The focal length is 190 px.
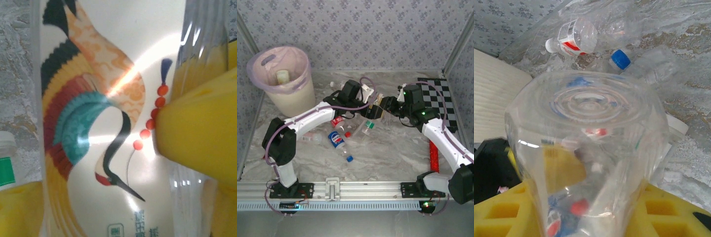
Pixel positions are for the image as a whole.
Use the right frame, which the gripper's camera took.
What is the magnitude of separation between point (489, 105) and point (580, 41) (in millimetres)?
244

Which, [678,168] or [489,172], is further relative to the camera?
[678,168]

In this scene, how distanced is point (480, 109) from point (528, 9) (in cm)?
34.9

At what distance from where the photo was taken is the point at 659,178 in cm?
28.0

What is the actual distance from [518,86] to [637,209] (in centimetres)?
47.9

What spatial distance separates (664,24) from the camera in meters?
0.312

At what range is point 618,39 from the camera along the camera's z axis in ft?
1.203

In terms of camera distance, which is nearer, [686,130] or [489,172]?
[489,172]

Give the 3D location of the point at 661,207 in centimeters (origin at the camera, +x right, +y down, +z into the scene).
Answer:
(2.4, 3.2, 7.0)

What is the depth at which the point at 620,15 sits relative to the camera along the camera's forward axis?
0.966 ft

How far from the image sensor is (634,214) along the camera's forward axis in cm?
6.6

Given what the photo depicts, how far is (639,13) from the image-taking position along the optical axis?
0.346 metres

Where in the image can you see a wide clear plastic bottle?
[588, 148]

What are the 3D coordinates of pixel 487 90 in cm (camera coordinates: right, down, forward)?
(-23.3, -6.2, 41.0)

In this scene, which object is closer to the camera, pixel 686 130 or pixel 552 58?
pixel 686 130

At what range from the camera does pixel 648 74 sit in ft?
0.839

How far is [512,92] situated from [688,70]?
1.249 feet

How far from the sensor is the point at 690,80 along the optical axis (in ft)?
0.902

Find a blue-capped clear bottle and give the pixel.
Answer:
[621, 59]
